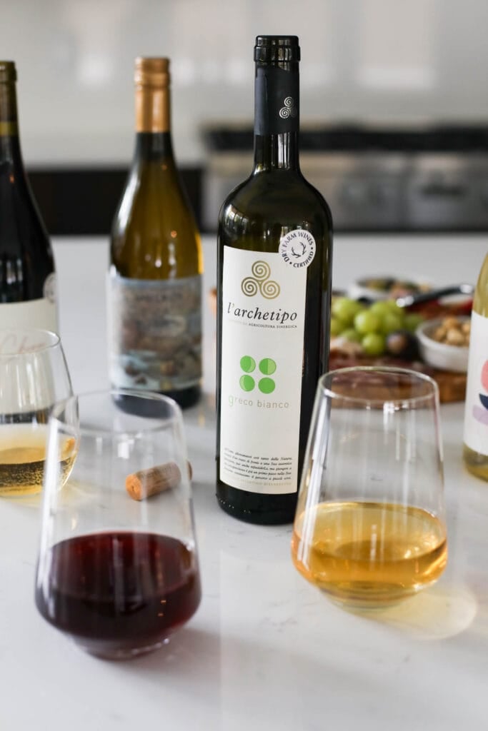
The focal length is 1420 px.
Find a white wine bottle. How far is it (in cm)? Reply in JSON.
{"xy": [271, 303], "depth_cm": 93.8}
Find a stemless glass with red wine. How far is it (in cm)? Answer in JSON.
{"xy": [118, 526], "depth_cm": 78.7}
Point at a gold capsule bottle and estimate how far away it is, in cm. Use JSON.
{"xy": [155, 260], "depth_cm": 129.4}
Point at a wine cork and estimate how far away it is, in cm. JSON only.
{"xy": [154, 480], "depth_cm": 78.3}
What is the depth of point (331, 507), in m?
0.847
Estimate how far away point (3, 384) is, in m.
0.978
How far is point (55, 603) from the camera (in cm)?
79.7
